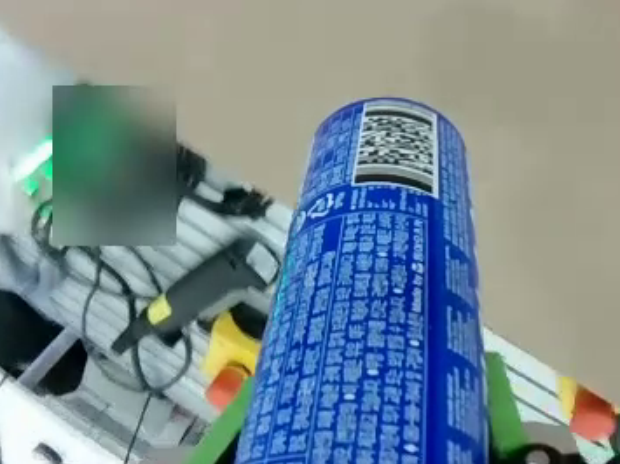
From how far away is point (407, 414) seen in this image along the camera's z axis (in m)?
0.094

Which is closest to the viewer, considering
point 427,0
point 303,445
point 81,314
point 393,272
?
point 303,445

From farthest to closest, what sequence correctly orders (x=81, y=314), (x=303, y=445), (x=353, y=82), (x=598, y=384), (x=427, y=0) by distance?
(x=81, y=314)
(x=598, y=384)
(x=353, y=82)
(x=427, y=0)
(x=303, y=445)

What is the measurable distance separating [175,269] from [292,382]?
1.758ft

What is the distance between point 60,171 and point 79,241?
7.8cm

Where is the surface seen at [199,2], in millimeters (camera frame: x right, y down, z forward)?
(-60, -125, 329)

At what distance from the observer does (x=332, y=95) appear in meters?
0.330

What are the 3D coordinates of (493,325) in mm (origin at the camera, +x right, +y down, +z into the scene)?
(112, 58, 377)

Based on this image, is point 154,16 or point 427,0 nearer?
point 427,0

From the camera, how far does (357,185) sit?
0.439 feet

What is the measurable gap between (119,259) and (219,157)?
313 millimetres

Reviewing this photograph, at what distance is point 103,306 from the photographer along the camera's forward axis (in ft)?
2.302

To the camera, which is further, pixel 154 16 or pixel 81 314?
pixel 81 314

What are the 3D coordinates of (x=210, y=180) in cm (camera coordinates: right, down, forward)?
(-8.5, -4.4, 53.8)

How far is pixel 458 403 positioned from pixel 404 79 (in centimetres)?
23.6

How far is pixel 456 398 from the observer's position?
0.324 feet

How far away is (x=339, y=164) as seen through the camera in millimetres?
142

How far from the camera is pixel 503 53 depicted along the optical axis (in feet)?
0.918

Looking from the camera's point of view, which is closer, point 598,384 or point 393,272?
point 393,272

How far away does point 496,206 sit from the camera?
1.078ft

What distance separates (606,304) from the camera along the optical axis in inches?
13.19

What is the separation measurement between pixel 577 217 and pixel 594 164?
0.107 feet
